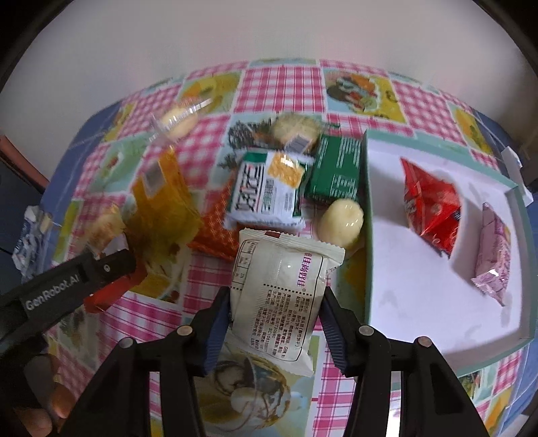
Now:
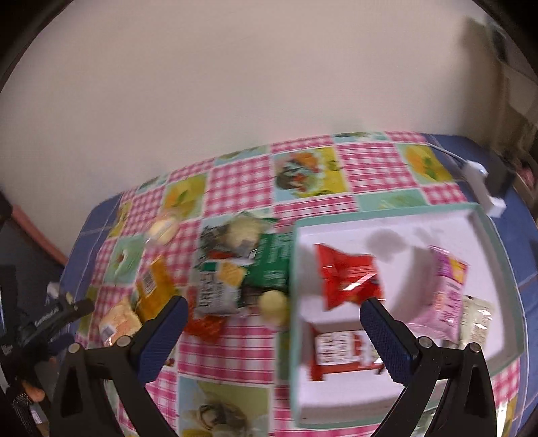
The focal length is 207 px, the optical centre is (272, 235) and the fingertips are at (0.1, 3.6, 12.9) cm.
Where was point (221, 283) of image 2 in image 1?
[271, 181]
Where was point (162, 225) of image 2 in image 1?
[177, 114]
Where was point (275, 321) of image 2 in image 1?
[345, 239]
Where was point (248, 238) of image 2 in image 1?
[303, 136]
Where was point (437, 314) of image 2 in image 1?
[498, 272]
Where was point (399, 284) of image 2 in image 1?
[458, 232]
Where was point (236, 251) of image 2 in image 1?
[288, 147]
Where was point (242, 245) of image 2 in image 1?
[297, 142]
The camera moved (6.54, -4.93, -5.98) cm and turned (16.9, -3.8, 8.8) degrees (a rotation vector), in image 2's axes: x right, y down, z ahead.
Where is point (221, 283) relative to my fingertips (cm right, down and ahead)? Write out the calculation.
Same point in image 1: (271, 181)
Lens distortion: small
Without the rotation = (271, 181) rotated by (-16.9, 3.8, -8.8) degrees = (281, 243)
Disparity in x = 281 - 221 = 60 px
Pixels from centre = 281 - 272 = 9 px
Depth = (focal length * move right - pixels from centre * move ahead) / disparity = (207 * 6.54 - 9 * (-5.98)) / 60 = (1353.78 - (-53.82)) / 60 = 1407.6 / 60 = 23.5 cm
Right of the camera ≈ -6.1 cm
Down from the camera ≈ 5.6 cm
Offset = (right, down, depth) - fingertips = (-6.1, 5.6, 23.5) - (0.1, 3.6, 12.9) = (-6.2, 2.0, 10.6) cm
Would closing now pinch that exact spot? no
